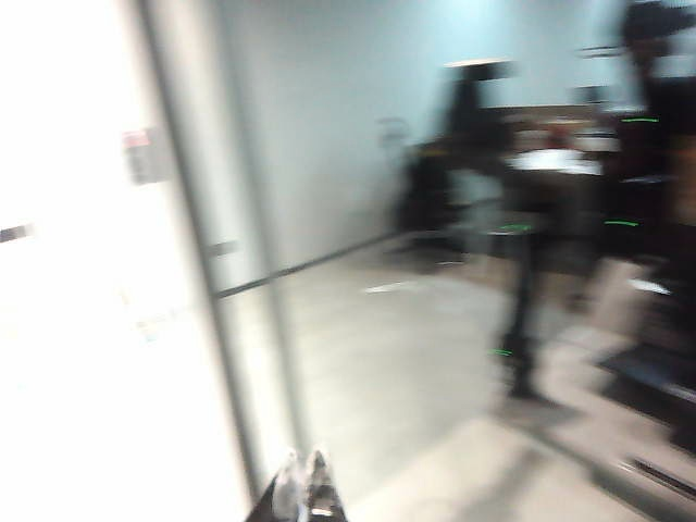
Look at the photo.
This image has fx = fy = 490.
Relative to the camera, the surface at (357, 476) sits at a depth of 96.3 centimeters.
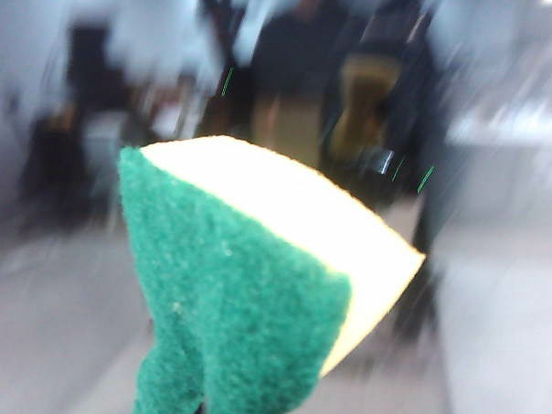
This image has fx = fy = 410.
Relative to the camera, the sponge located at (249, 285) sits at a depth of 8.9 centimeters.
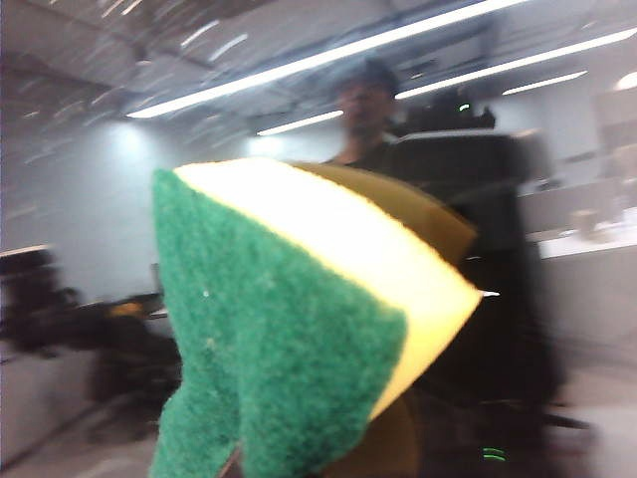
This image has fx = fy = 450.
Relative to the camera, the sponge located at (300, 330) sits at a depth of 8.3 centimeters.
